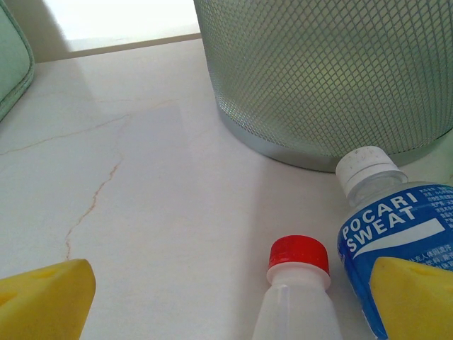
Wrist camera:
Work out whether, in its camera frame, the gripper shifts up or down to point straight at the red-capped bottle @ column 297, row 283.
down

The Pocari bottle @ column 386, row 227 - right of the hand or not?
Yes

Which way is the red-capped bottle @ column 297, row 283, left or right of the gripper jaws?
right

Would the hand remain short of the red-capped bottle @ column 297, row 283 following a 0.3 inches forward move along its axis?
Yes

